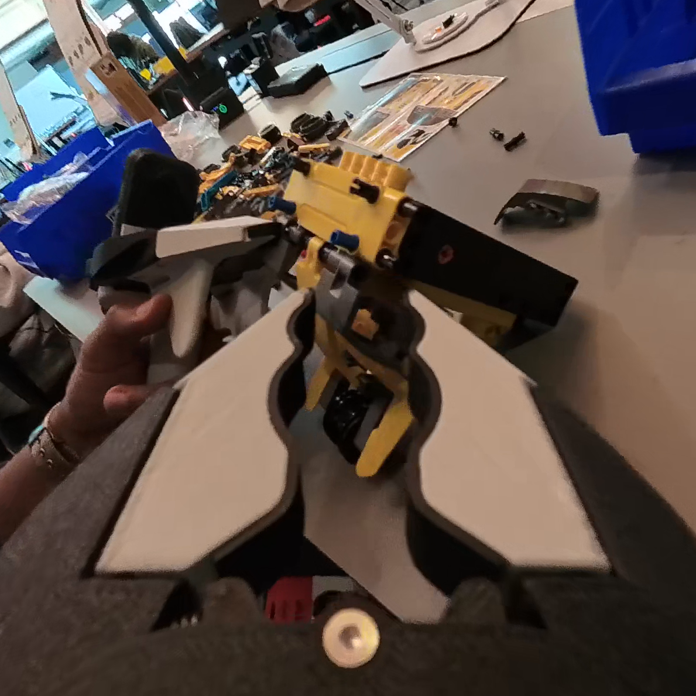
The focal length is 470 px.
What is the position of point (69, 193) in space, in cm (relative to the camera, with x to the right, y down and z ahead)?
(-41.0, -23.0, 71.1)

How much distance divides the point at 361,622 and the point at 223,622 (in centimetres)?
1.7

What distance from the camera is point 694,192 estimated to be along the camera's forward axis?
228mm

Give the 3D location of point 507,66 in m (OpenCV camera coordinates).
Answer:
(0.154, -0.270, 0.443)

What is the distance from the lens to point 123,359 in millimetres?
254

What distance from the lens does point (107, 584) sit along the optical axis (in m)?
0.063

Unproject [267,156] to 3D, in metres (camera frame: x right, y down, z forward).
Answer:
(-0.107, -0.260, 0.638)

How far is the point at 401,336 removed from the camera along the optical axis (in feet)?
0.504

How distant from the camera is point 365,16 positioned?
8.341 feet

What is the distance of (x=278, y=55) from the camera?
353.2cm

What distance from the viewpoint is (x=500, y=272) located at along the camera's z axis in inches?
6.95

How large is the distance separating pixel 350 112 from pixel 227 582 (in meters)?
0.618

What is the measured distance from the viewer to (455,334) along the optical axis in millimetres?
111

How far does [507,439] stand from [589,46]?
23.7 cm

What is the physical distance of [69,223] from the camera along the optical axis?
72.2 centimetres
